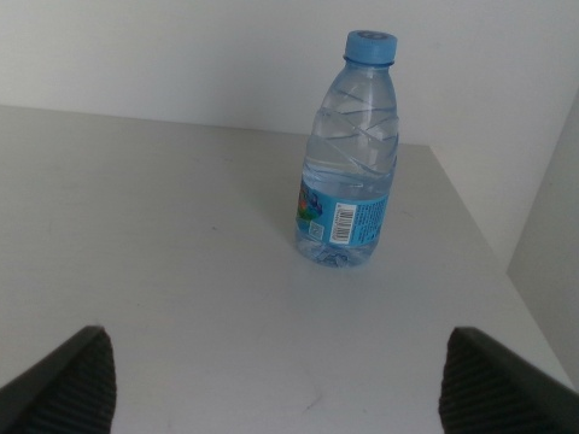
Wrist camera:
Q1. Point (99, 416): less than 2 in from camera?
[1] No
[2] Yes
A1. [1]

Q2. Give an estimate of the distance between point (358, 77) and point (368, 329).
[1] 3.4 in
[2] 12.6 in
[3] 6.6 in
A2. [3]

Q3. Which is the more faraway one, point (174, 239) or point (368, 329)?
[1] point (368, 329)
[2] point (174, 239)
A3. [2]

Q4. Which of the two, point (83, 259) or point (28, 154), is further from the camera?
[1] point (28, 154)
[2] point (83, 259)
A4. [1]

